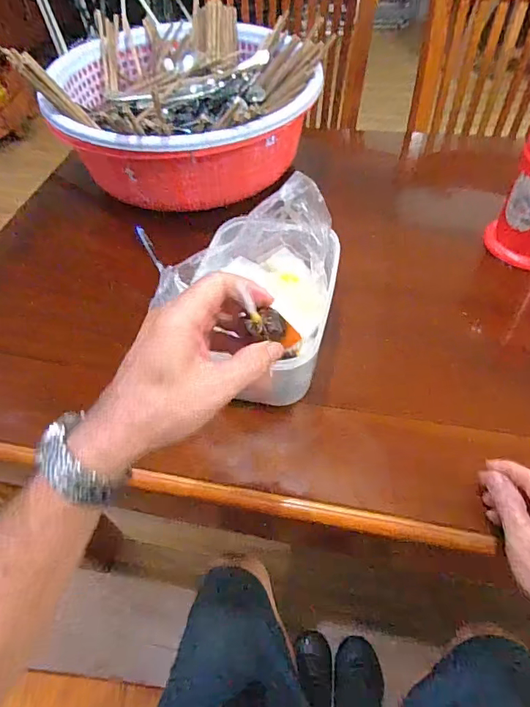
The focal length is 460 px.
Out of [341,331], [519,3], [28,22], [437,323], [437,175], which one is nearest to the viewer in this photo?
[519,3]

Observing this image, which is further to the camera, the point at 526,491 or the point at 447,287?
the point at 447,287

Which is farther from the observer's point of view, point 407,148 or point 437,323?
point 437,323

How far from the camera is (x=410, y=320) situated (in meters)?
1.310

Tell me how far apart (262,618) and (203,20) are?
3.165 feet

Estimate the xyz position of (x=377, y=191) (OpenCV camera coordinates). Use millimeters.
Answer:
(302, -436, 1228)

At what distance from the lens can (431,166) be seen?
1104 mm

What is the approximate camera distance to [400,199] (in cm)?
120.0

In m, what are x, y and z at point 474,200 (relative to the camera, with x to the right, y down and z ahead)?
(0.502, -0.366, 1.095)

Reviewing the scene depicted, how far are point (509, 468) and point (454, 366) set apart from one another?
35.30 inches

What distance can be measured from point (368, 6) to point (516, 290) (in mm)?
731

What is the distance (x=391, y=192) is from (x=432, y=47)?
0.337m

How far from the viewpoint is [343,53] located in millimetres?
1099

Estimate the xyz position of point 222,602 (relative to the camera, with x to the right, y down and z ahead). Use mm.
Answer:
(-55, 323, 592)

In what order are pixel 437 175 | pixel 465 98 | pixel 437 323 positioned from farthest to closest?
1. pixel 437 323
2. pixel 437 175
3. pixel 465 98

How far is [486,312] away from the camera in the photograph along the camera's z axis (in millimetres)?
1185

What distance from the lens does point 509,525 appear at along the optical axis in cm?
38.6

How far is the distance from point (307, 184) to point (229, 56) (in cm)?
50.8

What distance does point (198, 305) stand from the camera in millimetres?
288

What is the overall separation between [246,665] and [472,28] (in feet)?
3.774

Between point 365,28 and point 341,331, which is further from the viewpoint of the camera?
point 341,331

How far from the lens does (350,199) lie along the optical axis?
50.61 inches

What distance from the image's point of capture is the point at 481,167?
3.458 feet
